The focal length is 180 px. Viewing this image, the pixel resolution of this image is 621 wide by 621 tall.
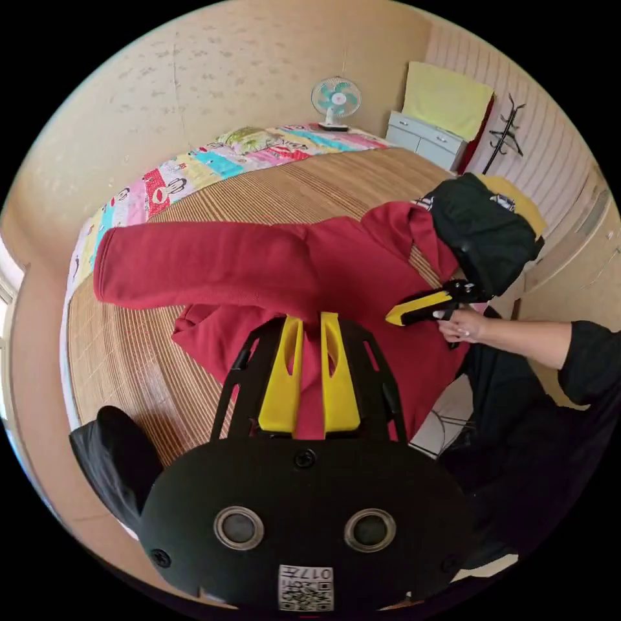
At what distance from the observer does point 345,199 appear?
0.559 meters

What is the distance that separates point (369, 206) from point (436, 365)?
541 mm

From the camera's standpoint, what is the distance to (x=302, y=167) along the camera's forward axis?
2.222 ft

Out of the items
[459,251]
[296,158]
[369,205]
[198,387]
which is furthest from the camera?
[296,158]

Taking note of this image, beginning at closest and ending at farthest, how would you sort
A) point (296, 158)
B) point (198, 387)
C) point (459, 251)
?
point (198, 387) < point (459, 251) < point (296, 158)

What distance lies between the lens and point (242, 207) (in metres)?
0.506

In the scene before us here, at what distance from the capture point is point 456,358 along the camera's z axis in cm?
32.5

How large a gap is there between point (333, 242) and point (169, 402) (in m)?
0.512

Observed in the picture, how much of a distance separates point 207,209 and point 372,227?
0.535 meters

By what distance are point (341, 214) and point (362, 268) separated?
24.5 centimetres

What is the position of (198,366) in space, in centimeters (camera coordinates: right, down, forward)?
(-22.6, 9.7, 31.1)

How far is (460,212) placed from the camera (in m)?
0.354

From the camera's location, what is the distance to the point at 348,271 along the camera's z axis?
39.3cm

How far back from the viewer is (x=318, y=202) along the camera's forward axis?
1.780 feet

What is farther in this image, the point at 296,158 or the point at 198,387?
the point at 296,158

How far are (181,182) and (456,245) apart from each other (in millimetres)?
1175

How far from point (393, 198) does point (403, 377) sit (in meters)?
0.667

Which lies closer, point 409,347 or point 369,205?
point 409,347

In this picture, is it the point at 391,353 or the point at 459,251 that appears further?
the point at 459,251

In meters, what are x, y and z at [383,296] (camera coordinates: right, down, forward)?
(0.151, -0.044, 0.372)

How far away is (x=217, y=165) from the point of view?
26.68 inches

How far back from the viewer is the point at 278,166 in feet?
2.222

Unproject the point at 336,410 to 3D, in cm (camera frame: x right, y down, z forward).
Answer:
(0.9, 3.7, 6.7)
